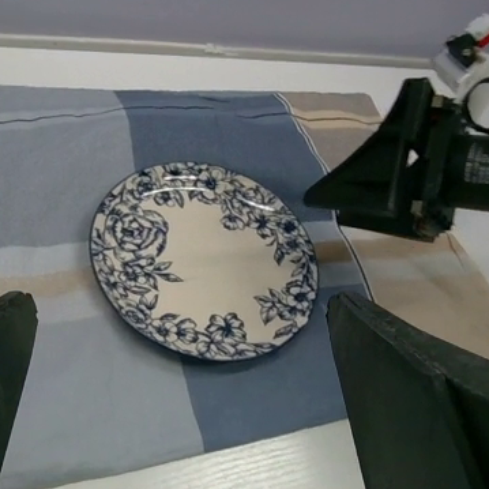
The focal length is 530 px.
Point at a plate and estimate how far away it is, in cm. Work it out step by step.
Pixel: (203, 259)
Edge pixels: (94, 217), (312, 304)
Span in the image = sqrt((312 - 94)^2 + (304 - 217)^2) = 235 px
Real span: about 21.3 cm
Depth = focal length * real span / span in the image = 530 * 21.3 / 235 = 48.0 cm
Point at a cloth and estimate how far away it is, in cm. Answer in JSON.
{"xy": [112, 403], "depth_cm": 40.6}
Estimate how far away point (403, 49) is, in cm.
82.3
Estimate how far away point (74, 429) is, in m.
0.388
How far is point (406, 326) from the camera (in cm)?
11.2
